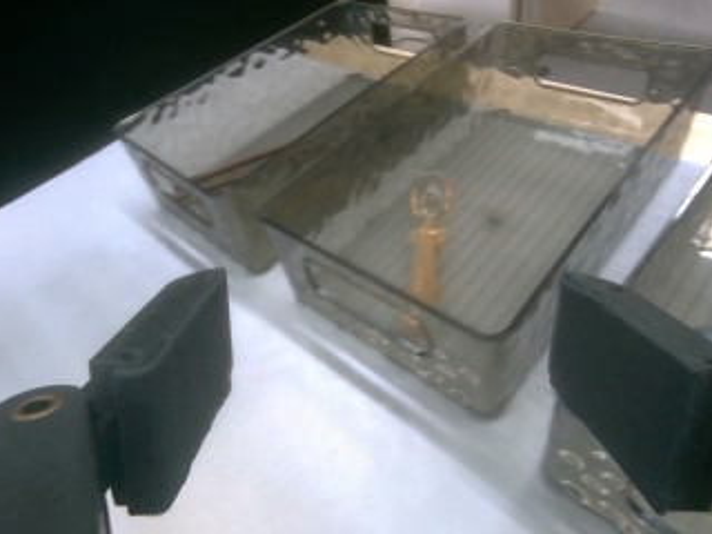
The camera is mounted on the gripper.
Quick one: depth of point (210, 154)? (in cm) A rough figure will do.
That's 44 centimeters.
Distance of point (294, 70) from camera < 77 centimeters?
yep
Estimate the distance from the camera to the slim amber-coloured utensil at (426, 236). (in cm) A rough figure will do.
Looks like 33 centimeters.
how far between point (590, 252) and the slim amber-coloured utensil at (426, 236)
(in cm) A rough figure will do.
Best guess: 11 centimeters.
How far is point (495, 154) from me, looking through this camera? (in cm) A rough figure will do.
I'd estimate 39 centimeters.
How far away from the viewer does point (81, 245) sit? (in cm) A rough figure will do.
Roughly 40 centimeters from the viewpoint.
What's the range from the camera to point (297, 279)? (in cm) A rough figure will do.
Somewhere near 29 centimeters.
